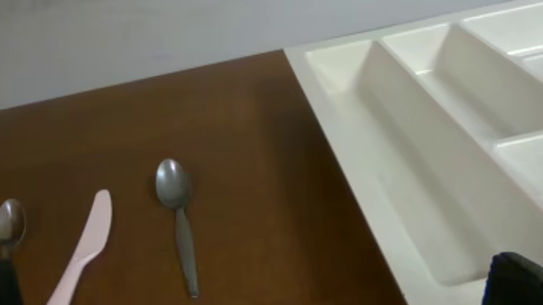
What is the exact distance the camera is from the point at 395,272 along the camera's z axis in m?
0.255

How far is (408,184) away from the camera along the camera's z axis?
0.385 m

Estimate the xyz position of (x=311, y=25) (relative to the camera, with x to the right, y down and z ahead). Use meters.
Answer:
(0.051, -0.164, 0.622)

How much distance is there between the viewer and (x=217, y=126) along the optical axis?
487mm

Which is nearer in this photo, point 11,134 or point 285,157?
point 285,157

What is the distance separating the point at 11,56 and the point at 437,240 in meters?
0.519

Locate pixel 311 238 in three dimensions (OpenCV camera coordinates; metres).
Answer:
(0.027, 0.058, 0.345)

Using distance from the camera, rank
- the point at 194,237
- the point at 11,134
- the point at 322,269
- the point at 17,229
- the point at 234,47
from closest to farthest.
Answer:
the point at 322,269 → the point at 194,237 → the point at 17,229 → the point at 11,134 → the point at 234,47

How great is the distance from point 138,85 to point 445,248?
0.410 m

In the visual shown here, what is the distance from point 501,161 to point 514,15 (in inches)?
10.42

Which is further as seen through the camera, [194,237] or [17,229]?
[17,229]

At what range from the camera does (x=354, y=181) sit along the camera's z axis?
0.317 meters

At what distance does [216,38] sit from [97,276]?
1.162ft

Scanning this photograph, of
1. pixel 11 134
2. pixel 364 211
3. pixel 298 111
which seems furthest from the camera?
pixel 11 134

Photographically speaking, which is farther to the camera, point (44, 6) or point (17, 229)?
point (44, 6)

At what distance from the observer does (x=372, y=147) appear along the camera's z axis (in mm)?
428

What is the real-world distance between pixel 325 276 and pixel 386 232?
6.0 centimetres

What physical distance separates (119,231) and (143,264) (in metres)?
0.046

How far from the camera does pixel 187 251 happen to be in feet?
1.151

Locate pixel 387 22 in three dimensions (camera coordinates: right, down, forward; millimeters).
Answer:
(152, -171, 637)

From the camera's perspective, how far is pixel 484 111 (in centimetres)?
43.9

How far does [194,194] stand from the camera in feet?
1.322

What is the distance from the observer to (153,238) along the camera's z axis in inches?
14.47
